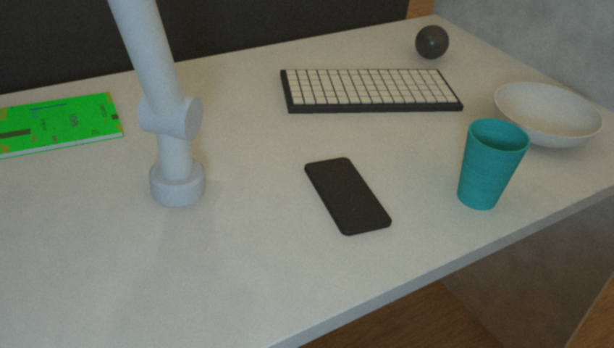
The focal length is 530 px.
**How far back from the lens is the cup @ (489, 162)? I need it in mm.**
656

**Quick one: depth of point (392, 177)? I need it in mm.**
755

**how far away is the phone @ (347, 196) from the bowl @ (548, 114)
I need it in mm.**
439

**What is the distance between the camera and point (584, 270)? I need it in mm.**
1093

**checking depth order, the phone @ (347, 196) or the bowl @ (548, 114) nearer the camera?**
phone

**Give the depth of point (158, 117) relative to the camera. I need it in mm.**
600

